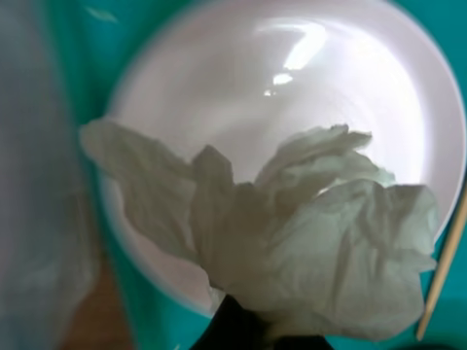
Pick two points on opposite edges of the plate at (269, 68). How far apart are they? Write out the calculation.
Real span ≈ 16.9 cm
Edges: (147, 46), (466, 133)
Span in pixels = √((466 − 147)² + (133 − 46)²) = 331 px
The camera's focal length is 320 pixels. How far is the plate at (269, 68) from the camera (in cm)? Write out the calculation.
Distance = focal length × real span / span in pixels = 320 × 16.9 / 331 = 16.3 cm
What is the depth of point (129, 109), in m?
0.157
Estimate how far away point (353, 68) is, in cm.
16.1
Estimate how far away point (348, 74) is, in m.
0.162
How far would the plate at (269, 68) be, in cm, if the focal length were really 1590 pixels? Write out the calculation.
Distance = focal length × real span / span in pixels = 1590 × 16.9 / 331 = 81.2 cm
